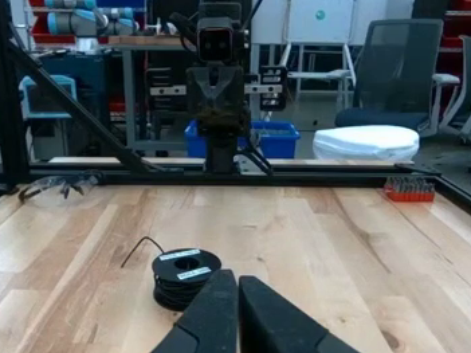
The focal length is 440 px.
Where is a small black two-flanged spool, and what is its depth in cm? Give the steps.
Position in the image: (187, 266)
Edges: (155, 301), (199, 250)
Size in pixels = sqrt((199 - 155)**2 + (301 - 250)**2) = 67 px
Actual size ~ 6.5 cm
Depth = focal length * actual size / size in pixels = 440 * 6.5 / 67 = 42.7 cm
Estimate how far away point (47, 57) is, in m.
2.41
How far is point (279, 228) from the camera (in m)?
0.58
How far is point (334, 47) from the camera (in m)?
4.87
